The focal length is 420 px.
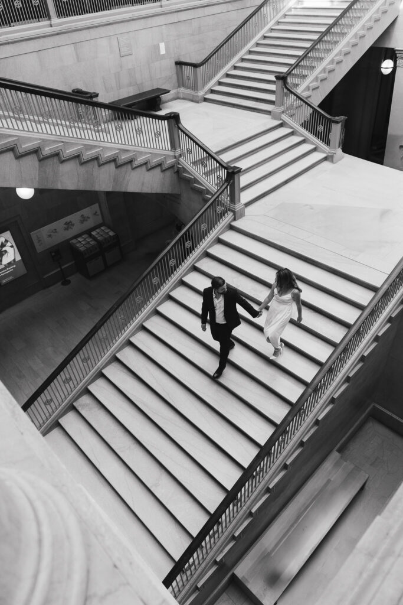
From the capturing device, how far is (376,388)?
351 inches

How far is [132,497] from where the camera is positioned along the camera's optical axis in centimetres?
662

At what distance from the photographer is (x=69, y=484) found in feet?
4.43

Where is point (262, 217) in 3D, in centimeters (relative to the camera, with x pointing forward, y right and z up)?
(948, 138, 194)

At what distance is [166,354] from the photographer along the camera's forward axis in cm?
805

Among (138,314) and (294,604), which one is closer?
(294,604)

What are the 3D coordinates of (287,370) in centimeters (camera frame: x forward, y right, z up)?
(699, 143, -114)

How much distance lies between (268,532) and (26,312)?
9.15 meters

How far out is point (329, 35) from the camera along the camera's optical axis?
481 inches

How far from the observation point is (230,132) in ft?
38.0

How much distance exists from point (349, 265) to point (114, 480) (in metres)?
5.66

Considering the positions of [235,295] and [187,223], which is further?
[187,223]

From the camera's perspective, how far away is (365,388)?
8.21m

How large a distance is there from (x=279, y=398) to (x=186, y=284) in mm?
3270

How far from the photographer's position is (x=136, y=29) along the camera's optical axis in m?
11.7

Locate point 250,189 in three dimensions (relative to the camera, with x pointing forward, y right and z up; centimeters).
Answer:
(1020, 120, 275)

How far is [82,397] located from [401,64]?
525 inches

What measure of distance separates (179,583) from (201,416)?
2.37 meters

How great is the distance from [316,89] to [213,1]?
14.7 feet

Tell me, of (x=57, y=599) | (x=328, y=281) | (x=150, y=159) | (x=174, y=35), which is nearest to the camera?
(x=57, y=599)

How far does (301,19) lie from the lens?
14289 millimetres

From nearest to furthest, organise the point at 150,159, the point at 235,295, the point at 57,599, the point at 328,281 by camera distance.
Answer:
1. the point at 57,599
2. the point at 235,295
3. the point at 328,281
4. the point at 150,159

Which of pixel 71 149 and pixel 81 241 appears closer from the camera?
pixel 71 149
